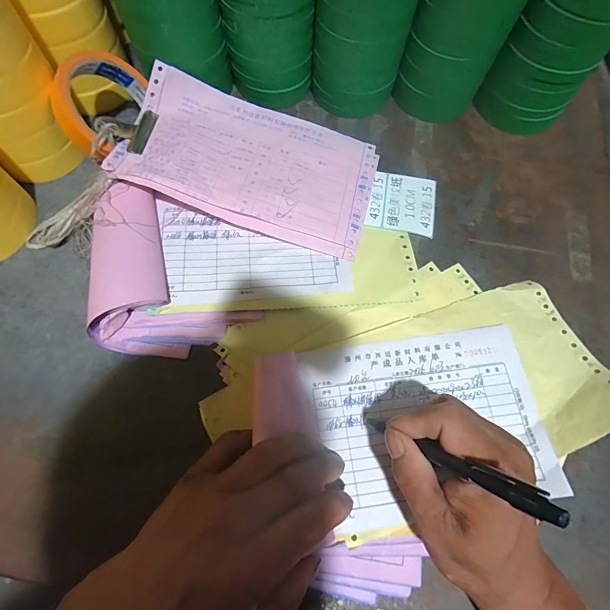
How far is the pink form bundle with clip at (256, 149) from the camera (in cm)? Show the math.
Edges: (137, 119), (366, 211)
Physical span parallel to the image plane ≈ 24.4 cm
Span in the image = sqrt((366 - 137)^2 + (211 - 119)^2) = 247 px
Focal length ≈ 350 px
Distance from the camera = focal length * physical span / span in the image = 350 * 24.4 / 247 = 34.6 cm
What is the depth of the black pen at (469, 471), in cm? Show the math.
Edges: (368, 419), (570, 519)
Physical span parallel to the image plane ≈ 13.3 cm
Span in the image = sqrt((570 - 368)^2 + (519 - 419)^2) = 225 px
Distance from the camera = focal length * physical span / span in the image = 350 * 13.3 / 225 = 20.7 cm
